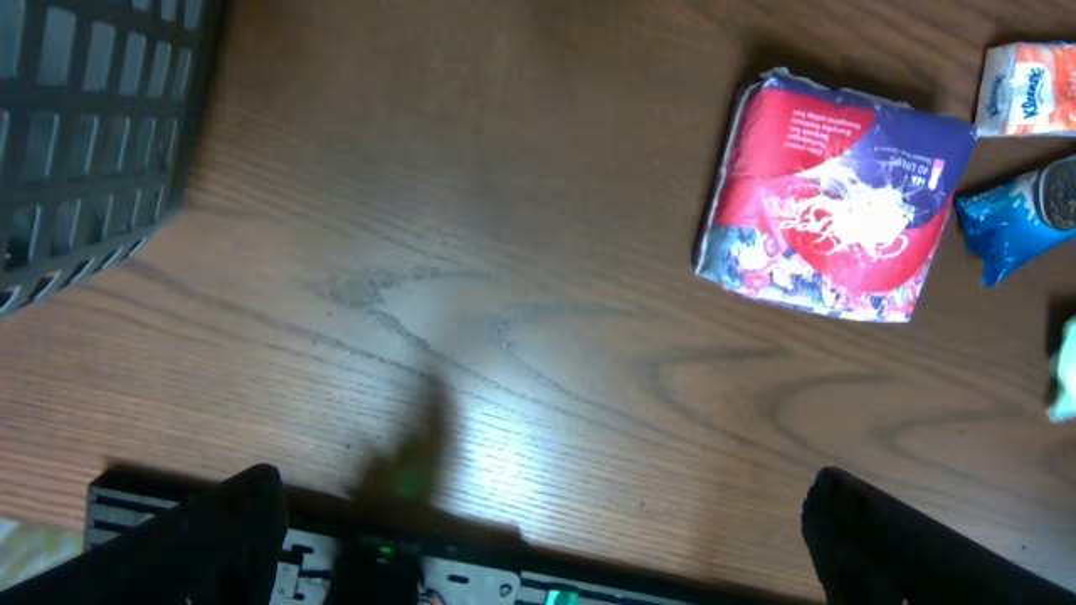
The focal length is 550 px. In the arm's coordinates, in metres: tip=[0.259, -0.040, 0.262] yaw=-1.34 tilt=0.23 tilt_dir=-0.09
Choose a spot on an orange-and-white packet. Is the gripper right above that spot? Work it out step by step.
Orange-and-white packet: pixel (1026, 108)
Spot straight below the gripper: (509, 256)
Gap right in the picture ≈ 0.306 m
Gap up in the picture ≈ 0.097 m
Picture right, in the arm's axes = (cos(yaw), sin(yaw)) = (cos(-1.34), sin(-1.34)) = (0.229, -0.973)
Picture up, in the arm's axes = (-sin(yaw), cos(yaw)) = (0.973, 0.229)
Move = gap right × picture right + gap up × picture up = 0.306 × (0.229, -0.973) + 0.097 × (0.973, 0.229) = (0.164, -0.276) m
Target = tip + move = (0.259, -0.040) + (0.164, -0.276) = (0.423, -0.316) m
Distance to move = √(0.164² + (-0.276)²) = 0.321 m
Lined up (within 0.02 m)? 0.321 ≥ 0.02, so no
